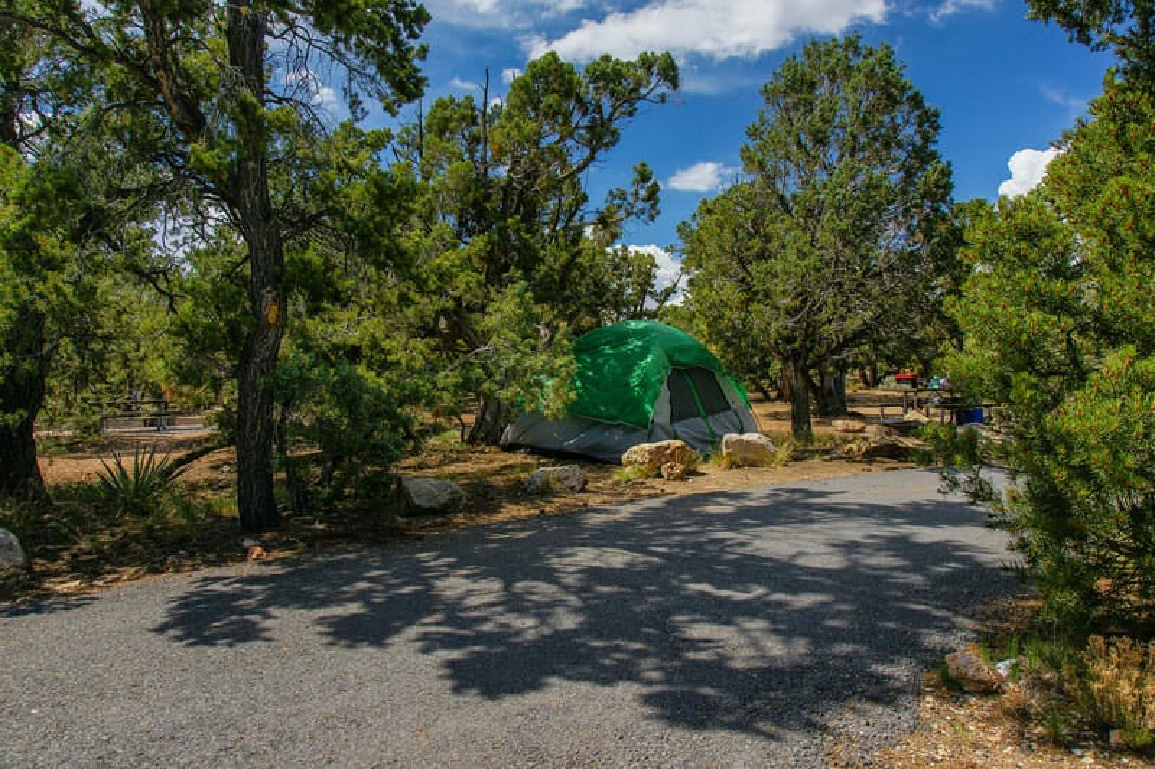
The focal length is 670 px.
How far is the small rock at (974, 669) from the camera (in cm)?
322.7
